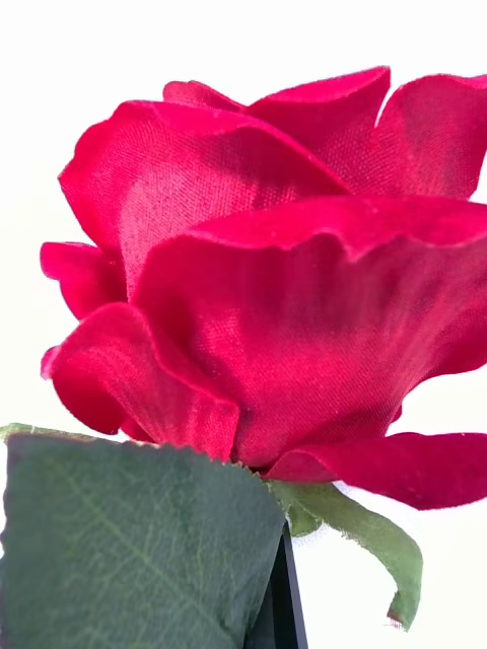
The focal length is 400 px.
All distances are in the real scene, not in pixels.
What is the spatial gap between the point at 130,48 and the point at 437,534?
18.0 centimetres

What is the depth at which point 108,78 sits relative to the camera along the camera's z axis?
0.447ft

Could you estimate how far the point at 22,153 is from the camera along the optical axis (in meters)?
0.138

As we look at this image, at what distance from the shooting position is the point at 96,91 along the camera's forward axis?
0.447ft

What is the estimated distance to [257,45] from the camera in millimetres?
129

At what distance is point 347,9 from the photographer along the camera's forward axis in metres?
0.126

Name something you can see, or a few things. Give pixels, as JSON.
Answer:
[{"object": "broad leaf", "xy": [132, 547]}]

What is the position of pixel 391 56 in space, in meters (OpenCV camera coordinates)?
(0.047, -0.084, 0.123)

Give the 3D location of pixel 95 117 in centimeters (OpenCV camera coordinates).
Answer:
(-5.0, -7.1, 13.5)

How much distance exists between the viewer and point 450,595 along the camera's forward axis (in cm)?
10.4

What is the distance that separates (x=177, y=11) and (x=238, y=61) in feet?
0.100

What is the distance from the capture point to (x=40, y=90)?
14.0 centimetres

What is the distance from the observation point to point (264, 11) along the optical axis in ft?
0.428

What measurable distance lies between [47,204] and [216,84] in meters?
0.069
